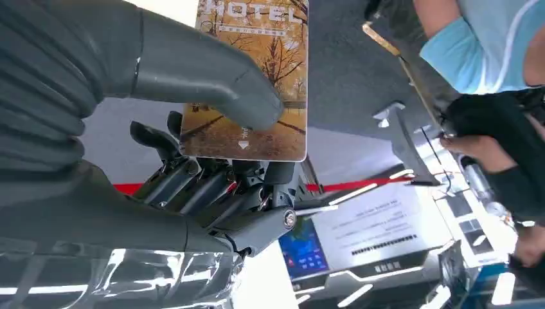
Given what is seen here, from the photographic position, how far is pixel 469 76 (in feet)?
1.976

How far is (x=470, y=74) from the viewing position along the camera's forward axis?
0.599 metres

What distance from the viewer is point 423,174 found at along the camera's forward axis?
251.7cm

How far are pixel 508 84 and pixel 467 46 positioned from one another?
0.116 metres

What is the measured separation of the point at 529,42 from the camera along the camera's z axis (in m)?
0.521

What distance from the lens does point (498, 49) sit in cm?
55.0

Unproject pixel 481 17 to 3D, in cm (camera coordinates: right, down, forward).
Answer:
(42.7, -28.5, 56.4)

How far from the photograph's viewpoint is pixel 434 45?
0.630 metres

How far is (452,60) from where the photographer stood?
24.05 inches

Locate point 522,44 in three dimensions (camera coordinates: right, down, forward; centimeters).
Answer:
(47.7, -21.4, 52.6)

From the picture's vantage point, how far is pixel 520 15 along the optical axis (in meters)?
0.511
